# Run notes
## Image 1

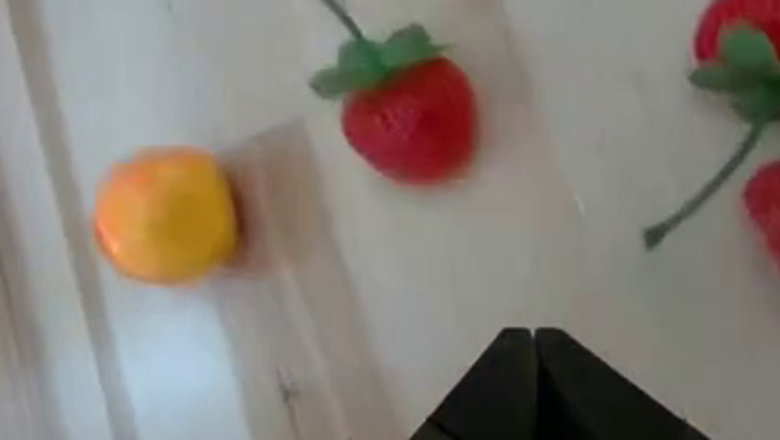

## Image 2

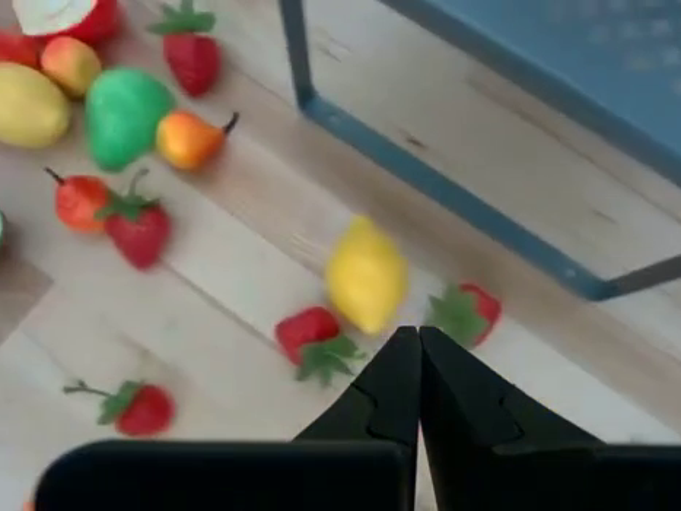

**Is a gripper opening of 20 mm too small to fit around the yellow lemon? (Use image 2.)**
Yes.

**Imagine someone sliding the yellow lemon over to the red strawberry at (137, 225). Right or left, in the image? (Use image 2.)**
Left.

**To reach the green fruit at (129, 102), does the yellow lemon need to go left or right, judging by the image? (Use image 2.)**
Left.

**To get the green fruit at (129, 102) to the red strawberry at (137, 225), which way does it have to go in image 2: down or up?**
Down.

